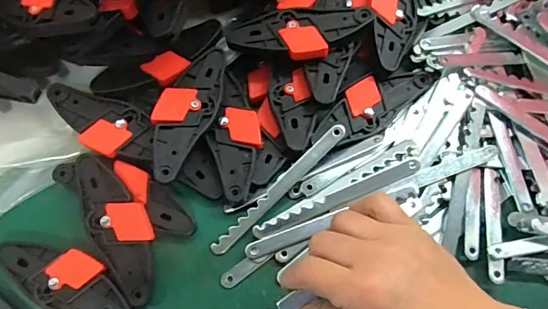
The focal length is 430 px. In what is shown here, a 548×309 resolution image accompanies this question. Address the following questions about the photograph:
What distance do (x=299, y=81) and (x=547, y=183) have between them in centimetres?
22.6

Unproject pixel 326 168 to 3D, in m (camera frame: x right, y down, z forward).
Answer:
(0.044, 0.012, 0.368)

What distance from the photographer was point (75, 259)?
33.0 cm

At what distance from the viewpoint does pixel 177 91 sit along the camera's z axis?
14.13 inches

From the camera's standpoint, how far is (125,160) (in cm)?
35.7

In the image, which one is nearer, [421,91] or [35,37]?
[35,37]

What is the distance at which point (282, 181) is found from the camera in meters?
0.362

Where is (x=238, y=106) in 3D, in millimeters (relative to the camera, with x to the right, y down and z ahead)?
(-31, -42, 380)

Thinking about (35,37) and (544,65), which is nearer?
(35,37)

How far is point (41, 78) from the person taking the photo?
1.253ft

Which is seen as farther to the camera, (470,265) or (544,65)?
(544,65)

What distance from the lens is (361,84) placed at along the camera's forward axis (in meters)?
0.393

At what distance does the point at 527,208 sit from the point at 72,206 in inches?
15.04

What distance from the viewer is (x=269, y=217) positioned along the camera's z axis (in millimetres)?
356

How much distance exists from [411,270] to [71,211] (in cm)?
27.3

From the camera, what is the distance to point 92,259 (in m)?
0.333

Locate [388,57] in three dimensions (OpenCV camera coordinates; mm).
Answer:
(100, -85, 384)

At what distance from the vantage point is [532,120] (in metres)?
0.383

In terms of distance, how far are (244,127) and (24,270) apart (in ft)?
0.693

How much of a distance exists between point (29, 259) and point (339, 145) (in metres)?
0.270

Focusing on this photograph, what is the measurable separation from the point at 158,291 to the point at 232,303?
0.197 feet
